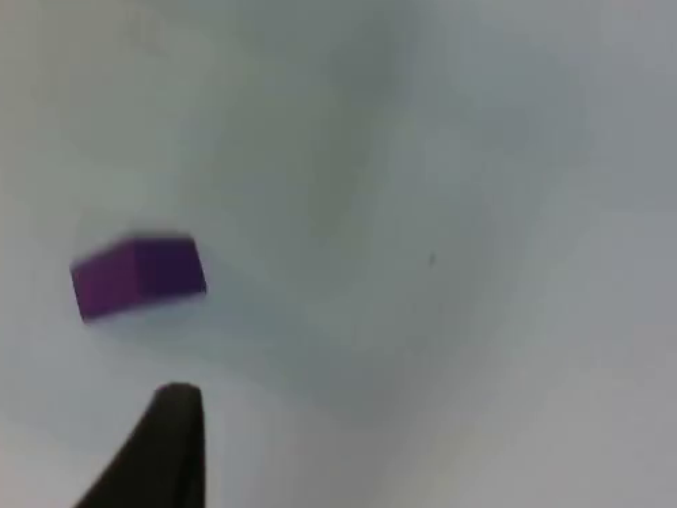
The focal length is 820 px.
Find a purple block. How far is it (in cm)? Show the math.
Pixel: (144, 269)
Opposite edges: (75, 287), (199, 257)
Apparent size = √((199 - 75)² + (287 - 257)²) = 128 px
Actual size ≈ 5.6 cm
Depth = focal length × actual size / apparent size = 820 × 5.6 / 128 = 35.9 cm
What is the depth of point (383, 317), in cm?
37.6
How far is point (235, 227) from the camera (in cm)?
38.2
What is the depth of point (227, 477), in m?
0.343
